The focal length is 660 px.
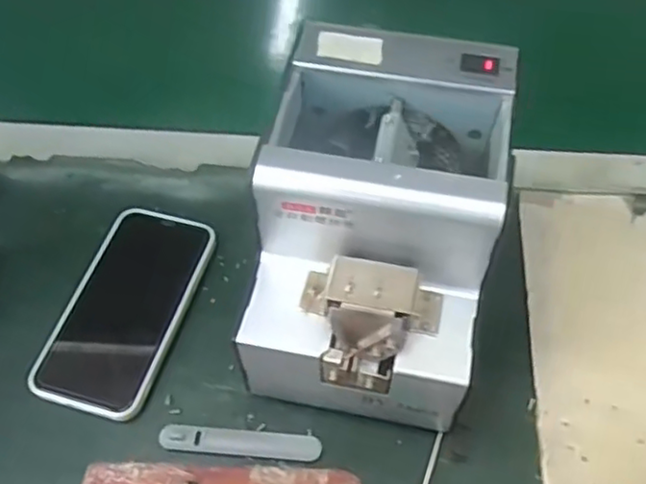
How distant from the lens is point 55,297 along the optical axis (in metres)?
0.432

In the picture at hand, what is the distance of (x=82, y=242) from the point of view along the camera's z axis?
458 millimetres

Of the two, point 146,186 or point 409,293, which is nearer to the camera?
point 409,293

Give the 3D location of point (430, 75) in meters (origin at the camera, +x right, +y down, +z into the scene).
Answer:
(0.058, -0.090, 0.360)

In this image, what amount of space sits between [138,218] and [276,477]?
219 millimetres

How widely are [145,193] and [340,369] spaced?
22.8cm

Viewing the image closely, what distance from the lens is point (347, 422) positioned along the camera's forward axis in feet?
1.302

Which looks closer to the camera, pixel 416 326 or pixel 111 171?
pixel 416 326

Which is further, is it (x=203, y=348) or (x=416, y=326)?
(x=203, y=348)

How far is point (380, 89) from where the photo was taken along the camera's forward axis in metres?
0.370

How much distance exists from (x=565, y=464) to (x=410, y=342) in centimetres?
12.6

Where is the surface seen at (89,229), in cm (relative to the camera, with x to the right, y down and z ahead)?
(-16.3, -0.8, 46.4)

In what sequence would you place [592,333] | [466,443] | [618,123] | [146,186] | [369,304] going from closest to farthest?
[369,304] → [466,443] → [592,333] → [146,186] → [618,123]

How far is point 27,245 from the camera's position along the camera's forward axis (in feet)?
1.514

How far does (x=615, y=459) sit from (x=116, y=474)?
0.913 ft

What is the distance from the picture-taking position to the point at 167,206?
18.99 inches

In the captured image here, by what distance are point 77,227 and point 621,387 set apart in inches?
14.75

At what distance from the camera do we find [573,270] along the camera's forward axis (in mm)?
454

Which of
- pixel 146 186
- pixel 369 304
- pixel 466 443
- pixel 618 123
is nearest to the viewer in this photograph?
pixel 369 304

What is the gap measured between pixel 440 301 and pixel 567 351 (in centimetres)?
12.1

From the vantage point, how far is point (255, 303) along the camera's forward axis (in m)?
0.354

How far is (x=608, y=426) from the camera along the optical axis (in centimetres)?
39.3

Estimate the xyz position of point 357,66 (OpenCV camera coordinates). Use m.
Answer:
(0.019, -0.095, 0.362)
